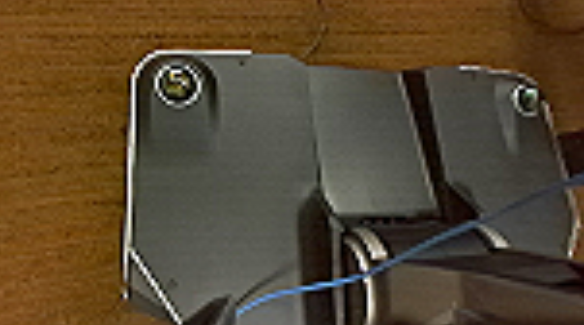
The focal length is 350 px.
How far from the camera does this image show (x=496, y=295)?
237 mm

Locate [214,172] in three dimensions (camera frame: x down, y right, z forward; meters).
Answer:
(0.012, -0.092, 0.417)

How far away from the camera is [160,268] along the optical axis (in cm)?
37.9

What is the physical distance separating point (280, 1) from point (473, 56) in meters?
0.514

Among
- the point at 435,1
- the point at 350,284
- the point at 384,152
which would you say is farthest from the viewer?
the point at 435,1

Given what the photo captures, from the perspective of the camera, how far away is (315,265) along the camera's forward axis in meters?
0.410

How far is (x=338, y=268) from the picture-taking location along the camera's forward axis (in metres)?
0.375

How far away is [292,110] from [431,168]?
22.9 centimetres

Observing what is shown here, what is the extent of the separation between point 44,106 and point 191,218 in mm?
454

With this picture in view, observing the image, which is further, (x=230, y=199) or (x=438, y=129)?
(x=438, y=129)

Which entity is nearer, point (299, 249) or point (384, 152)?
point (299, 249)

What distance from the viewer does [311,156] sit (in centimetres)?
44.9

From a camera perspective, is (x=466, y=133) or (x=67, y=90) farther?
(x=67, y=90)

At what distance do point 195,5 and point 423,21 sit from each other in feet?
1.845

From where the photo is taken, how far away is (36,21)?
0.662 metres

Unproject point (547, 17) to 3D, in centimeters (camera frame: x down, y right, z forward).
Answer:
(-39.5, 69.3, 96.5)

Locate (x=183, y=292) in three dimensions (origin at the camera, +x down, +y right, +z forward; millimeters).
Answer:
(140, -117, 378)

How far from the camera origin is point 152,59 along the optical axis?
42.3cm

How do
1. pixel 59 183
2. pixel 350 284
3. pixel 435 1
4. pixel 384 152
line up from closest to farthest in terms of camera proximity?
pixel 350 284 < pixel 384 152 < pixel 59 183 < pixel 435 1

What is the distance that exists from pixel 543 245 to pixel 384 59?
0.475m

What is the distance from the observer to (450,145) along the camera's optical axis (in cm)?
52.1

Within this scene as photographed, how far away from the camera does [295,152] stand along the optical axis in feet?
1.461

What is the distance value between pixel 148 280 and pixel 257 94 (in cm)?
25.2
